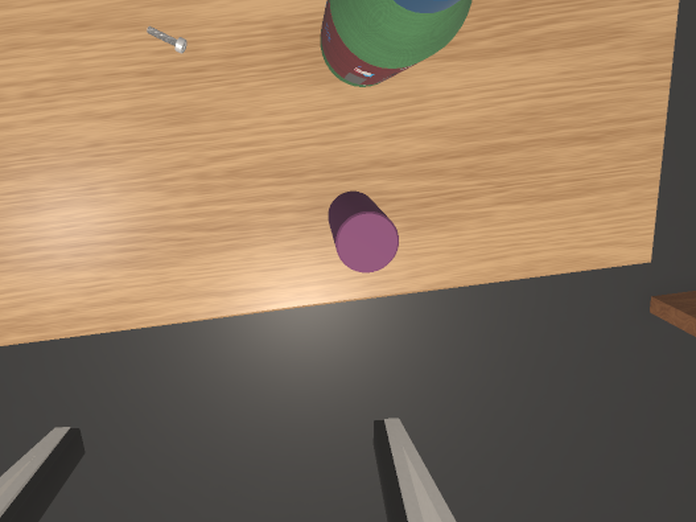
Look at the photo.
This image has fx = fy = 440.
I'm trying to figure out if the bolt at pixel (x=165, y=37) or the surface at (x=527, y=321) is closer to the camera. Which? -> the bolt at pixel (x=165, y=37)
Depth of the surface at (x=630, y=370) minus depth of the surface at (x=123, y=131) (centimetres)? -> 112.5 centimetres
What distance separates the cylinder at pixel (x=362, y=233) from the camera (centimetres)? -> 20.7 centimetres
How much deeper does the surface at (x=429, y=418) sit in the image than the bottle at pixel (x=384, y=21) (centimetres)? -> 121.7 centimetres
Give an estimate of the distance between the bottle at pixel (x=384, y=21) and the surface at (x=258, y=459). [centimetres] -> 141.1 centimetres
Report the depth value at the surface at (x=242, y=208). [centimetres] -> 26.4 centimetres
